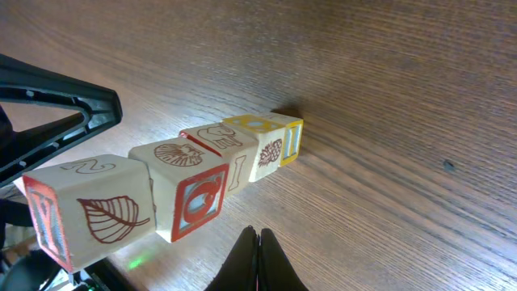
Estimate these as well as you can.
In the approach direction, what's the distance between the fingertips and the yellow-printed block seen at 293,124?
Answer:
roughly 0.094 metres
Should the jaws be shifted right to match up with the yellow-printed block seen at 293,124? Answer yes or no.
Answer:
yes
